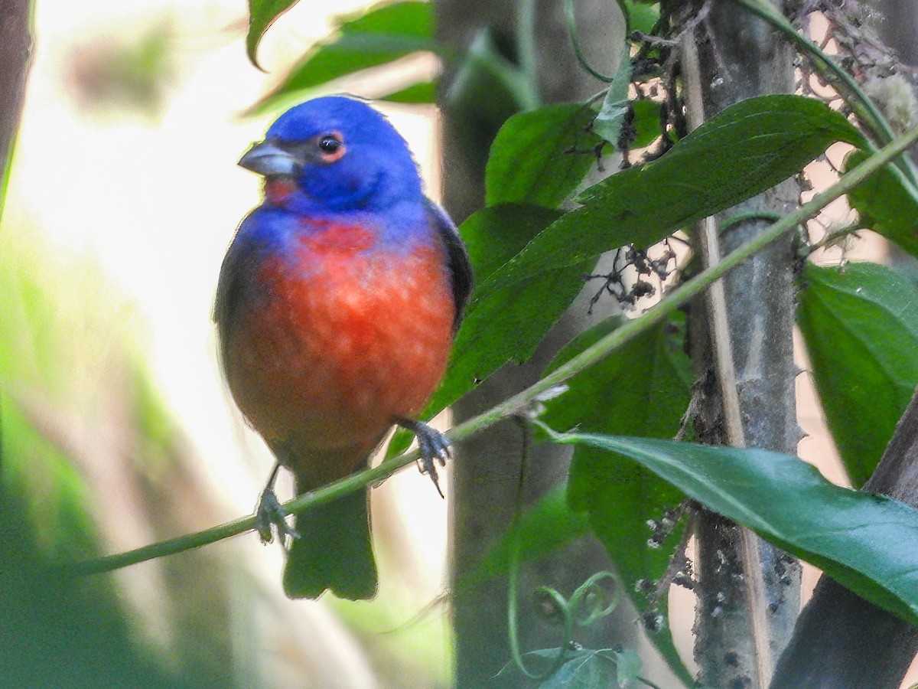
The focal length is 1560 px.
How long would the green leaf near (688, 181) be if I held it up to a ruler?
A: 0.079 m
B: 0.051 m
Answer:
A
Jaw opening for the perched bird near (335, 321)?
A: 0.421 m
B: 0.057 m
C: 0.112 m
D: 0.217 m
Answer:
B
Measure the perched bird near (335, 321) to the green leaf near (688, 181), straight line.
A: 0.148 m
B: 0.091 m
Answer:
B
